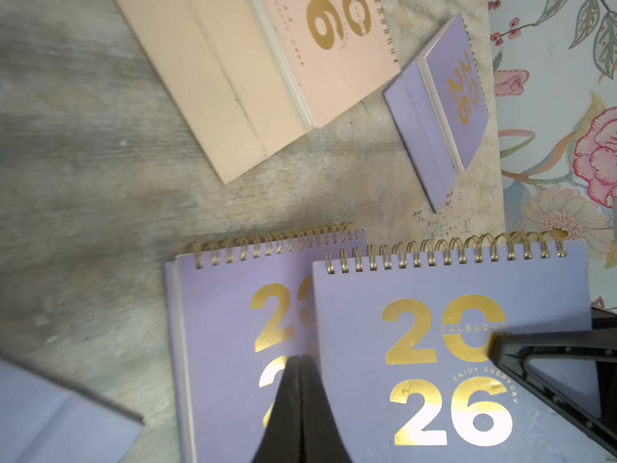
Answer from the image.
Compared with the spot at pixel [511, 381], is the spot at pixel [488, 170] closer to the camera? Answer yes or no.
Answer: No
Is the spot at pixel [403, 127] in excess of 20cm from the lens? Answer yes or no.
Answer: Yes
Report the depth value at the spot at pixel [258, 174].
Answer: About 17.5cm
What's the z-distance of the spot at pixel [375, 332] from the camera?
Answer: About 14.4cm
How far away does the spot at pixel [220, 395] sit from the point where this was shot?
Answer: About 14.2cm
